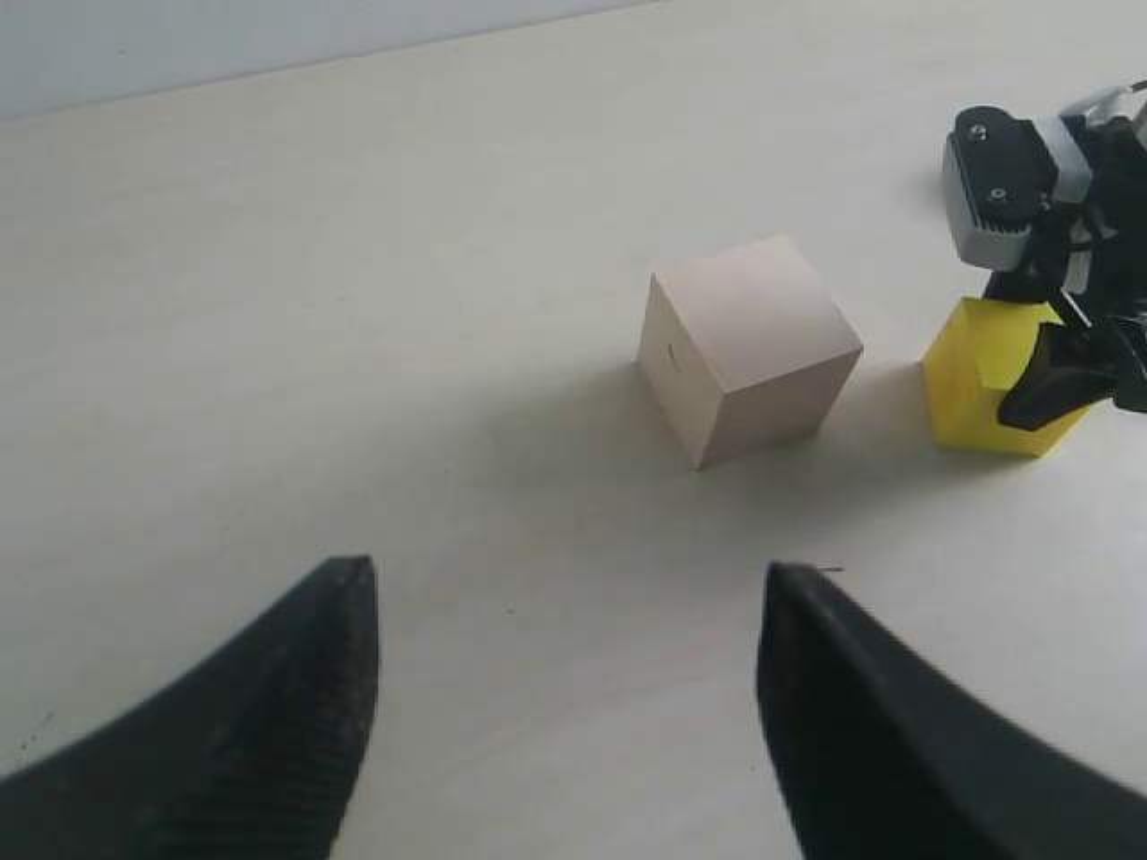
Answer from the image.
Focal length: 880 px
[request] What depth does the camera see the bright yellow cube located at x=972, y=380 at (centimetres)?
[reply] 45.5 centimetres
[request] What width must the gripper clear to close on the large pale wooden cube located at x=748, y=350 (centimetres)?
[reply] 11.3 centimetres
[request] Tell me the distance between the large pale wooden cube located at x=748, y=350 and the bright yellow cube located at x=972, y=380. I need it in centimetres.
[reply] 12.4 centimetres
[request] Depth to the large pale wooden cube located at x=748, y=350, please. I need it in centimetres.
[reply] 42.6 centimetres
